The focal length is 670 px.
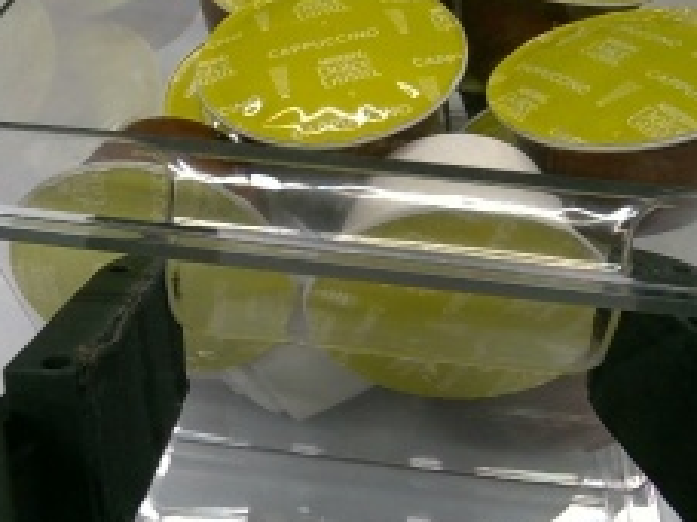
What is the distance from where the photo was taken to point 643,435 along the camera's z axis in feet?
0.275

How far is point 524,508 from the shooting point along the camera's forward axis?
16.9 centimetres

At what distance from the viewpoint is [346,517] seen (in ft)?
0.542

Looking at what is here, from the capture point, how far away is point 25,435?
2.61 inches

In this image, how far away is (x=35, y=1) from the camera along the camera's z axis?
11.8 cm
